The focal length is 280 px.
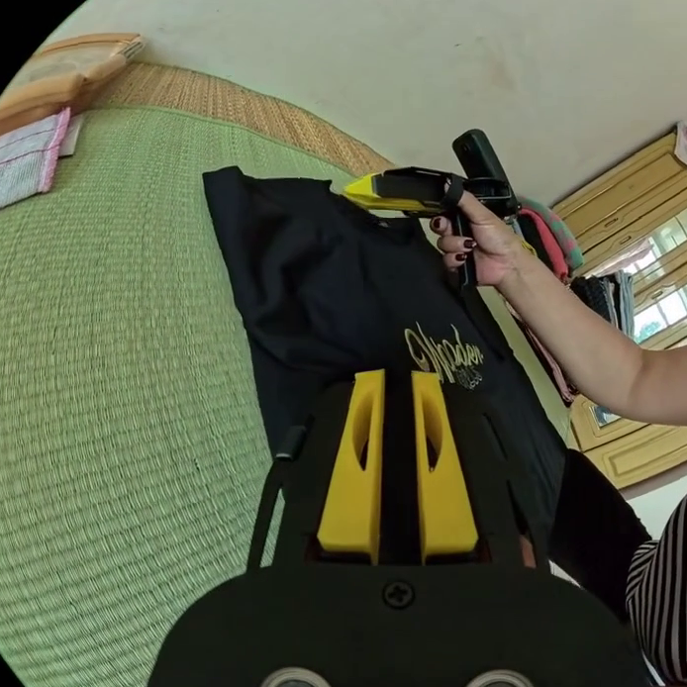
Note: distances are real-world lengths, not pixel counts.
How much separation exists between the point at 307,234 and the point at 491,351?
0.521 m

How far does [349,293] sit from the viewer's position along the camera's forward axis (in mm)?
391

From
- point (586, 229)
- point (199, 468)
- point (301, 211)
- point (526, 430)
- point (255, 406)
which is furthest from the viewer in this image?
point (586, 229)

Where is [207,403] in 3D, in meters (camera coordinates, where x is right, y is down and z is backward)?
(-0.114, 0.045, -0.215)

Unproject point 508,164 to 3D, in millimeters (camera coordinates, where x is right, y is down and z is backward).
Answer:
(930, -1143, -1330)

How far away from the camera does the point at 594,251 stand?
1.617 metres

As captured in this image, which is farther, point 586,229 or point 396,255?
point 586,229

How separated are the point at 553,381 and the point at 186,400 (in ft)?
4.572

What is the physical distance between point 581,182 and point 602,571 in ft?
9.127

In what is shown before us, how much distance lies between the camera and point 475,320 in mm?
673

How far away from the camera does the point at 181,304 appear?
0.250 metres

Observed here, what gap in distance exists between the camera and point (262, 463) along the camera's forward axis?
21.2cm

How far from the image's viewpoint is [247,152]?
17.85 inches

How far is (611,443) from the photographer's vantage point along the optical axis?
5.040 feet

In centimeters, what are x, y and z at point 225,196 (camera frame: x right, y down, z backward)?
(-16.4, -19.8, -33.9)

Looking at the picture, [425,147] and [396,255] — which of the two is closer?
[396,255]

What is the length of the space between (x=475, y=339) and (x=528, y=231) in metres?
1.524

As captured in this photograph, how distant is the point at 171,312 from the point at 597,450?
2906 mm

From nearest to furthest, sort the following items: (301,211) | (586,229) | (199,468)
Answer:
1. (199,468)
2. (301,211)
3. (586,229)

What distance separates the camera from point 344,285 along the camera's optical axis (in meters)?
0.392

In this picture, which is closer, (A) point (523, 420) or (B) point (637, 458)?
(A) point (523, 420)

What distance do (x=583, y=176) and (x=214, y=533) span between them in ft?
9.627

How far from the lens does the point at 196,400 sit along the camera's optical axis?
0.693 ft
